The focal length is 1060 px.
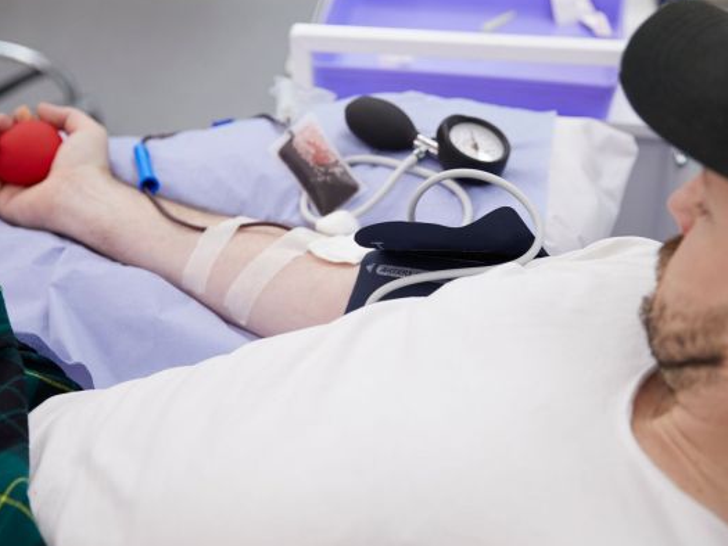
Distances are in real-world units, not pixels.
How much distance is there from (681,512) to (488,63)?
1.10 meters

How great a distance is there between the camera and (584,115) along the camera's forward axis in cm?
168

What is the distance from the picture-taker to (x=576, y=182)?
4.55ft

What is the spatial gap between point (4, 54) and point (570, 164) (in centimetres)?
156

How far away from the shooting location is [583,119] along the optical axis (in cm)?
149

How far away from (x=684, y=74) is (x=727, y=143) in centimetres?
8

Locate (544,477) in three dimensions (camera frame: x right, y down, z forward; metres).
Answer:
(0.13, 0.15, 0.77)

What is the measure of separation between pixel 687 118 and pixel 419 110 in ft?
2.52

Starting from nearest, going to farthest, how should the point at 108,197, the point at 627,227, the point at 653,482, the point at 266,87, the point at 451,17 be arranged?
the point at 653,482 → the point at 108,197 → the point at 627,227 → the point at 451,17 → the point at 266,87

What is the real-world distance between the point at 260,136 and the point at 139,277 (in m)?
0.32

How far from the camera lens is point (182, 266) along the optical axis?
129 centimetres

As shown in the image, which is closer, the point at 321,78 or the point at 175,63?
the point at 321,78

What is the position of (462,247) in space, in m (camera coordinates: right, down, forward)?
(0.10, -0.03, 1.11)

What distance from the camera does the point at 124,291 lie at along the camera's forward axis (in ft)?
4.06

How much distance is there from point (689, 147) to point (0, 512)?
24.2 inches

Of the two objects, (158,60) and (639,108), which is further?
(158,60)

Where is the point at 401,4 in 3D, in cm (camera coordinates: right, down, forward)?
(7, -50, 195)

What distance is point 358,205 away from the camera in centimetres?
138

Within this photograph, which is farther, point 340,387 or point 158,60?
point 158,60

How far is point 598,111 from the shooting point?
1655mm

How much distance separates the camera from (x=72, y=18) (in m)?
2.84

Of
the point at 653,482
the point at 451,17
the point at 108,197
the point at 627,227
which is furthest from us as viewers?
the point at 451,17

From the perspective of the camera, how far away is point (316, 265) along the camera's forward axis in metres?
1.24
